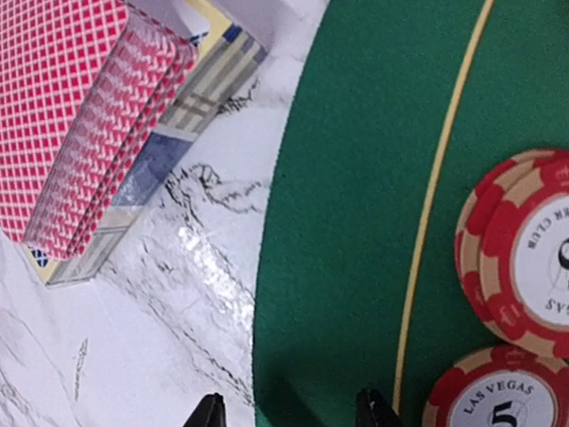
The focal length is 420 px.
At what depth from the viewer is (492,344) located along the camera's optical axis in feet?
0.281

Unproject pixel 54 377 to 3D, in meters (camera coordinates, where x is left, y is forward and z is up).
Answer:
(0.088, 0.138, -0.064)

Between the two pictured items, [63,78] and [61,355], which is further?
[61,355]

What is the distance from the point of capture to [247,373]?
110mm

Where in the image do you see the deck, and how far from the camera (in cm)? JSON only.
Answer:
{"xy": [28, 93], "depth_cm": 8.6}

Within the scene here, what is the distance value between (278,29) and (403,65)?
1.36 inches

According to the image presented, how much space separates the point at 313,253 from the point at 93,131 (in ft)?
0.192

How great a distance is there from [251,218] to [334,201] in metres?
0.023

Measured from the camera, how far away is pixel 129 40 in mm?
80

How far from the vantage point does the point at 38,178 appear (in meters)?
0.085

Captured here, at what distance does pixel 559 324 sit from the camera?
0.228 feet

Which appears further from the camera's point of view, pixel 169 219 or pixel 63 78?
pixel 169 219

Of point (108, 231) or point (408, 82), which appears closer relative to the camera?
point (408, 82)

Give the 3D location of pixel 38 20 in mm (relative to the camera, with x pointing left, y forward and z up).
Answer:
(62, 86, 48)

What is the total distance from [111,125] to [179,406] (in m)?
0.085

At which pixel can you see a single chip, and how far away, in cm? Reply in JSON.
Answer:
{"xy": [502, 414], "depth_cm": 8.2}

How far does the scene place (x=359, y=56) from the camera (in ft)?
0.311

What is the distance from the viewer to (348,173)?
9.7 cm

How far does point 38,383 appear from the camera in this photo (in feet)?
0.464
